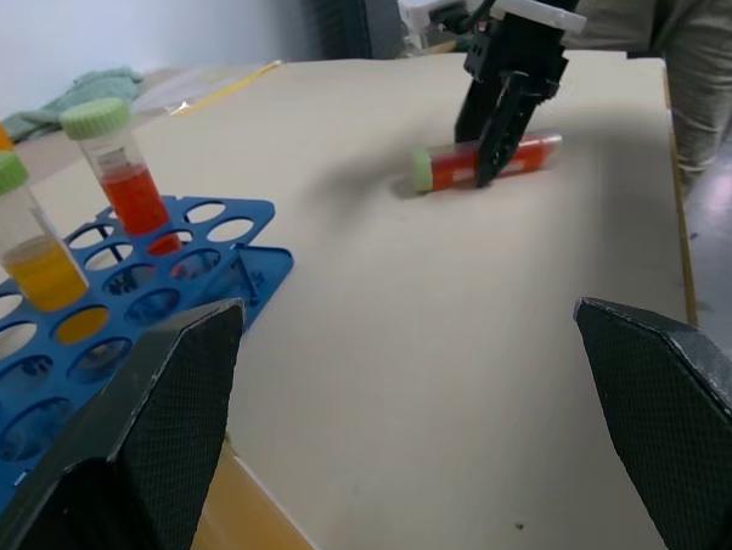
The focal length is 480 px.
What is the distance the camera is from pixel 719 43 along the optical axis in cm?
82.4

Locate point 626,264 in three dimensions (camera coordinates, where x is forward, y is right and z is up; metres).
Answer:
(0.267, 0.146, 0.006)

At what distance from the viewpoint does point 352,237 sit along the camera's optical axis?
32.9 centimetres

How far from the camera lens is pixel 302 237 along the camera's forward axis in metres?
0.338

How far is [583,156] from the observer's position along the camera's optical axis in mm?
375

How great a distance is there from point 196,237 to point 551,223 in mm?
219

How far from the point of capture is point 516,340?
0.232 m

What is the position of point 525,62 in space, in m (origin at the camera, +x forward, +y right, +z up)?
(0.317, 0.106, 0.141)

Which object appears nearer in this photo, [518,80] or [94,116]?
[94,116]

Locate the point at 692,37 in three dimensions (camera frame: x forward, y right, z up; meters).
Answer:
(0.834, 0.573, 0.419)

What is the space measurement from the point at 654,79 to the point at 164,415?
22.93 inches

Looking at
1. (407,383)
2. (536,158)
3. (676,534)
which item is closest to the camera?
(676,534)

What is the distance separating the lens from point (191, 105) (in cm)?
66.9

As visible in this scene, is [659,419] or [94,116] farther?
[94,116]

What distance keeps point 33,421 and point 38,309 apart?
73 millimetres

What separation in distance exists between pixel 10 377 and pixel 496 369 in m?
0.217

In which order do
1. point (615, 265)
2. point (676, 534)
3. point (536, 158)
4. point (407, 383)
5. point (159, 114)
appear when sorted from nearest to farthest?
point (676, 534) → point (407, 383) → point (615, 265) → point (536, 158) → point (159, 114)

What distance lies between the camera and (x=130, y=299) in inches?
9.23

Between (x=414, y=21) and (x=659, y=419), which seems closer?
(x=659, y=419)

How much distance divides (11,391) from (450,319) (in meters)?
0.202

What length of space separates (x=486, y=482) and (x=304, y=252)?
19.1 cm

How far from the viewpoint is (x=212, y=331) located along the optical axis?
83mm

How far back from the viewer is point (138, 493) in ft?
0.192
